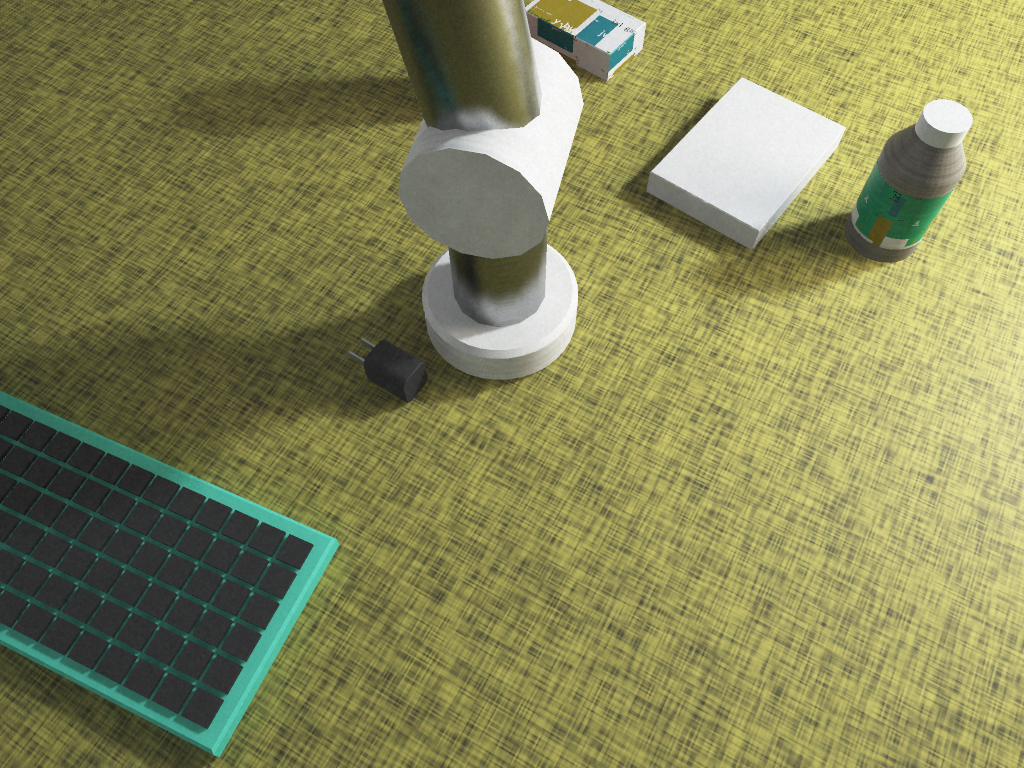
Input: How long is the bottle, measured along its longest visible side (centimeters)? Format: JSON
Output: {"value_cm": 12.0}
Input: What's the camera's distance to the charger (centimeters)? Format: JSON
Output: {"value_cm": 54.1}
Input: What is the depth value of the box at x=745, y=161 (centimeters)? Format: JSON
Output: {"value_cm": 63.6}
Input: the bottle broader than 11cm
Format: JSON
Output: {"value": false}
